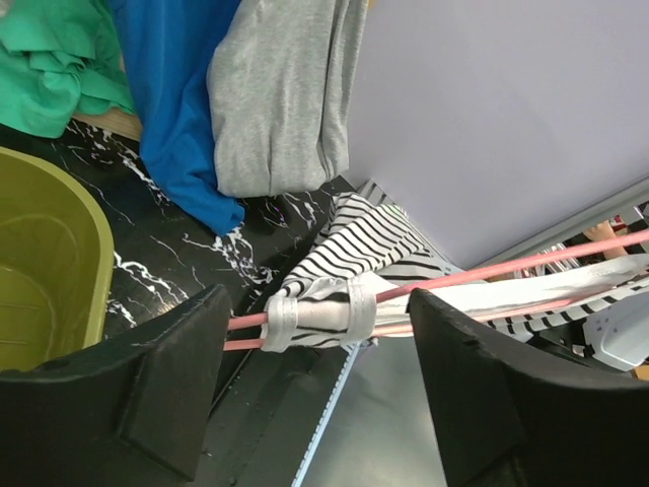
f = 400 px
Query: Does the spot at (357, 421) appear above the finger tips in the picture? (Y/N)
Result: N.
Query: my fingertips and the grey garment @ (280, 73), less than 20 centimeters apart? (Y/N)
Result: N.
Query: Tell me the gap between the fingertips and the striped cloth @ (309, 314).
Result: 1.4 centimeters, roughly.
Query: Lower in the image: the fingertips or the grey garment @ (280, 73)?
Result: The fingertips are lower in the image.
